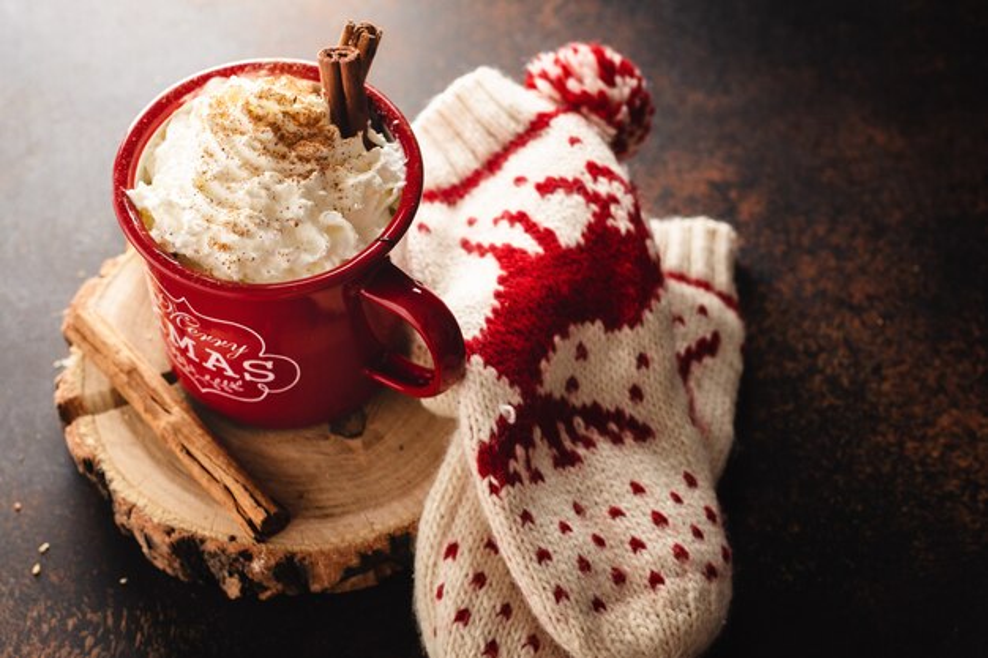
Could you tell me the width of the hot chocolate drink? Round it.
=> 0.08 m
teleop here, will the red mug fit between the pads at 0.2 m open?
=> Yes
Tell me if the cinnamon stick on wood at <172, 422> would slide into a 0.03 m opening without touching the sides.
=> Yes
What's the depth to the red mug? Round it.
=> 0.45 m
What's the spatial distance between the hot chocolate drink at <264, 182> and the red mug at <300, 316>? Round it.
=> 0.04 m
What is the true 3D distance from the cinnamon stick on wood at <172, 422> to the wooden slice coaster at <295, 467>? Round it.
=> 0.04 m
